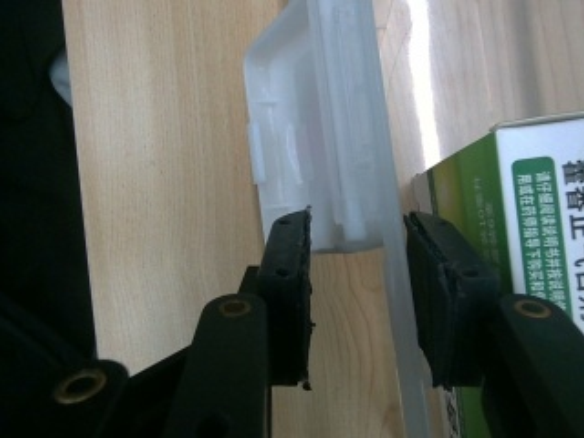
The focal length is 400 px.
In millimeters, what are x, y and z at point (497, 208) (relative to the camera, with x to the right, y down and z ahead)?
(46, -2, 85)

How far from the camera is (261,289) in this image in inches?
2.97

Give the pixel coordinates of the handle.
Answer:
(322, 137)

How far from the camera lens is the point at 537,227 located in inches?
3.14

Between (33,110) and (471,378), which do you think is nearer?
(471,378)

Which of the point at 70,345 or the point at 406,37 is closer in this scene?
the point at 406,37

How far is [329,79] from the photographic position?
7.7 centimetres

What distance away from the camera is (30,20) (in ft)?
0.848

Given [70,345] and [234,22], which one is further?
[70,345]

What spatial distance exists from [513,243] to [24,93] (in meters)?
0.292

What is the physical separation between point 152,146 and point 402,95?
0.118 metres

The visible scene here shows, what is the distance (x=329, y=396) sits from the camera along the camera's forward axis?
17.9 cm

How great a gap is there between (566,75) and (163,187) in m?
0.189

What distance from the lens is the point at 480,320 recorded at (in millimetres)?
70

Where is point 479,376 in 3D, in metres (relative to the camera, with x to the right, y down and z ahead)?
(0.036, 0.030, 0.074)

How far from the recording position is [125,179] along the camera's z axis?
0.630ft

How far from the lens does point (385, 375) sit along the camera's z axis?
0.175m
